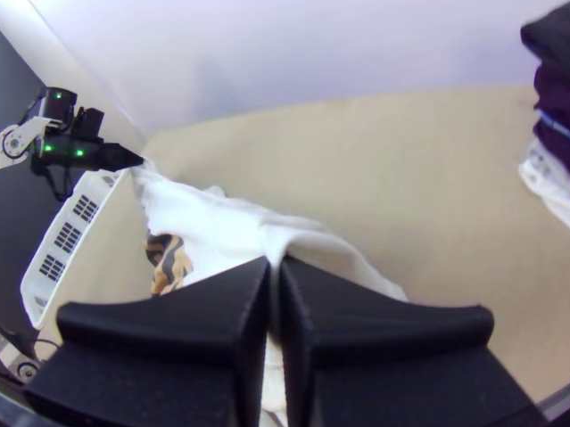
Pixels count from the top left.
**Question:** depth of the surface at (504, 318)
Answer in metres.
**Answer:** From where the picture was taken, the surface at (504, 318) is about 0.209 m away.

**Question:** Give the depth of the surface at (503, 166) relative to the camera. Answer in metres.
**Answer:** Measured from the camera, the surface at (503, 166) is 0.284 m away.

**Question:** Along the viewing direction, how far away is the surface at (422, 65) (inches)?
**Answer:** The z-distance from the camera to the surface at (422, 65) is 19.2 in.

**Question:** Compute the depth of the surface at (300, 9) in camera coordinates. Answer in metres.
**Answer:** Seen from the camera, the surface at (300, 9) lies at a depth of 0.484 m.

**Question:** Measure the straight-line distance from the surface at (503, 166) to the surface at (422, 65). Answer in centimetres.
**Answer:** The distance of the surface at (503, 166) from the surface at (422, 65) is about 30.6 cm.

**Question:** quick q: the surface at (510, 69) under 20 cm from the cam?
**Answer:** no

